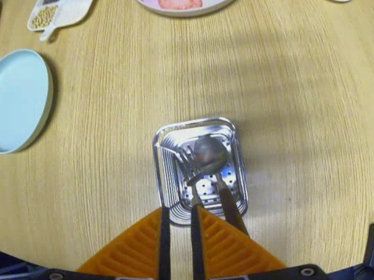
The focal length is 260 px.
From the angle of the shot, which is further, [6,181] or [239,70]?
[6,181]

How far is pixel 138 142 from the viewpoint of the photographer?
0.337 metres

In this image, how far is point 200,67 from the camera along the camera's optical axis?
0.335 meters

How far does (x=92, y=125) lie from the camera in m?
0.354

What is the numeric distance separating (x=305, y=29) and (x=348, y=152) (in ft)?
0.689

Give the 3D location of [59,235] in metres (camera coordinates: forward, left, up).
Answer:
(0.344, 0.196, -0.180)

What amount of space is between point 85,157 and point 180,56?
21.5 cm

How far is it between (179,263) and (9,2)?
0.778m

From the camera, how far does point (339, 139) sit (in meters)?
0.289

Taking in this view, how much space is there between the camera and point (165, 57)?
347 mm

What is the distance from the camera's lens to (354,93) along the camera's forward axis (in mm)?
291

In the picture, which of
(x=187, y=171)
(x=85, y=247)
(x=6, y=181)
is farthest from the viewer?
(x=6, y=181)

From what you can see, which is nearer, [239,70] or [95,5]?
[239,70]

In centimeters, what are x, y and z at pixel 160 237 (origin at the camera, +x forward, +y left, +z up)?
(11.6, 1.2, -5.5)

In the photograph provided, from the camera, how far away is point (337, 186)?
28.2 cm

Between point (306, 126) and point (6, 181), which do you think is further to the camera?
point (6, 181)

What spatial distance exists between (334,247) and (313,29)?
0.351 metres

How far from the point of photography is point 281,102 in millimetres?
309

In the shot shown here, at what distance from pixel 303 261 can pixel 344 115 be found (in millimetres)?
226

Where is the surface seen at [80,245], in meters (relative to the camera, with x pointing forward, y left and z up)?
(0.336, 0.157, -0.191)

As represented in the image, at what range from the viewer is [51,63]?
38.8 cm

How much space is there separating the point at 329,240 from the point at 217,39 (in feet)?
1.161

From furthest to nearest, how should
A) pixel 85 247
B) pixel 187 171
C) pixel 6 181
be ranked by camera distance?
pixel 6 181 → pixel 85 247 → pixel 187 171
